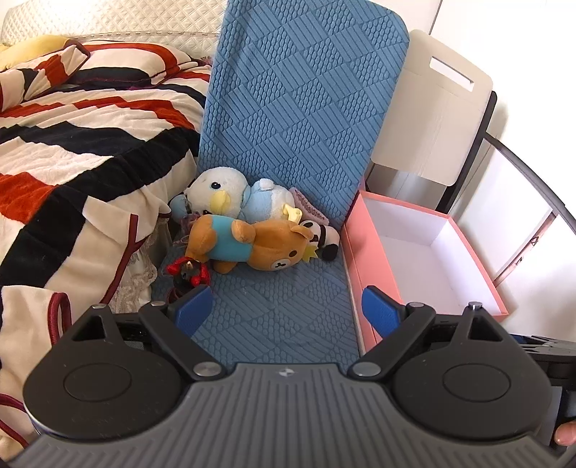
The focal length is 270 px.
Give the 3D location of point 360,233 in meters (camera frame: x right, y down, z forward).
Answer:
(0.159, 0.020, 0.566)

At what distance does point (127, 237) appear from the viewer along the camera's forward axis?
33.0 centimetres

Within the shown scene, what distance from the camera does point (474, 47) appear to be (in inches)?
29.03

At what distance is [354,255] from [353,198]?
13.7 centimetres

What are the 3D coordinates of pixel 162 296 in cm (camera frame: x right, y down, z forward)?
(-21.4, 12.6, 42.4)

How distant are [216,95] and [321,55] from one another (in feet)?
0.732

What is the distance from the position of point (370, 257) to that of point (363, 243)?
0.049 m

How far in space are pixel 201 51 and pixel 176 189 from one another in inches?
34.21

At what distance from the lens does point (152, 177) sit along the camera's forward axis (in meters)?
0.449

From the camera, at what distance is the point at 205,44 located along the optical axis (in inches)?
39.66

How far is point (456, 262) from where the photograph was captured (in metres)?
0.611

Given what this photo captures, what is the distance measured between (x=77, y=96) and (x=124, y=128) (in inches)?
16.42

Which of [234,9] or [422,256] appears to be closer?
[234,9]

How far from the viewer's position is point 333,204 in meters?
0.638

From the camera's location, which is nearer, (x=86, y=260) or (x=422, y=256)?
(x=86, y=260)

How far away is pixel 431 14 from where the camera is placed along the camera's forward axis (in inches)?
39.64

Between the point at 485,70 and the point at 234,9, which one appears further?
the point at 485,70

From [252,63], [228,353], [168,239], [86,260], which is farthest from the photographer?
[168,239]

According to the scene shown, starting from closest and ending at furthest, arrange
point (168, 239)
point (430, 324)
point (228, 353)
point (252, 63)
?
point (430, 324) → point (228, 353) → point (252, 63) → point (168, 239)

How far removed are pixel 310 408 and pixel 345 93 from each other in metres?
0.554

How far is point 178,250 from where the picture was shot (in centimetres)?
51.5

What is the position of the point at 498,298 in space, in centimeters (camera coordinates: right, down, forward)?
(45.1, 15.8, 42.7)

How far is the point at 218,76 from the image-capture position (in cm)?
47.0
